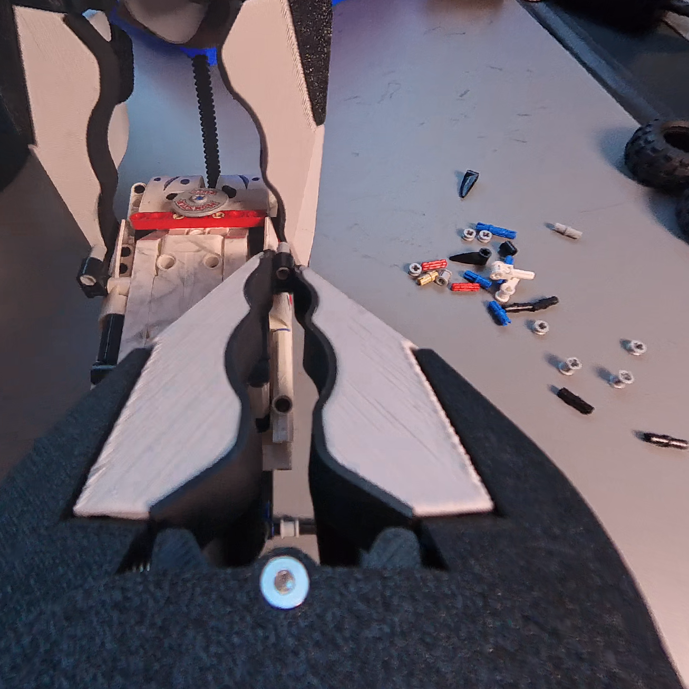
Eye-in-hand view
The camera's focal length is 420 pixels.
| the spot at (19, 301) camera range (millimetres) | 222 |
| dist the desk seen at (413, 143) to the white lego model seen at (175, 269) (millimetres) | 238 |
| the white lego model seen at (175, 269) camera distance (millimetres) | 149 |
| estimated 3D distance, the spot at (19, 301) to the spot at (493, 439) (millimetres) | 260 |
| viewer distance to the desk seen at (413, 143) (millimetres) | 316 |
| deeper object, the spot at (531, 264) vs the spot at (493, 439) | spot at (531, 264) |
